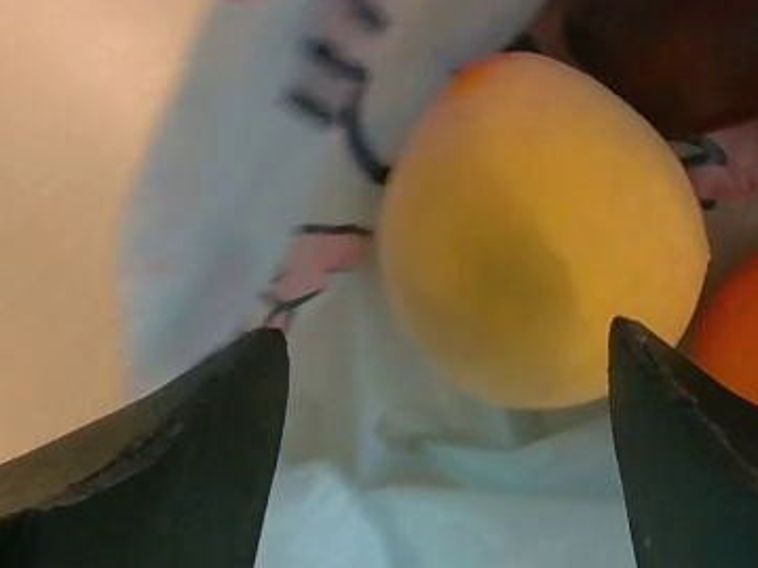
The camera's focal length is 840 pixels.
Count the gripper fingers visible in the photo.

There are two gripper fingers visible.

Does the yellow fruit at [535, 233] appear on the left or right relative to the tool tip?

right

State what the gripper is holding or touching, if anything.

The gripper doesn't appear to be holding anything; its fingers are open.

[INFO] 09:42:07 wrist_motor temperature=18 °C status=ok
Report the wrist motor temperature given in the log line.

18 °C

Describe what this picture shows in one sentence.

A rounded yellow object that looks like a fruit rests on pale cloth or plastic with pink and black markings, with part of an orange-red object at the right and two dark gripper fingers in the foreground.

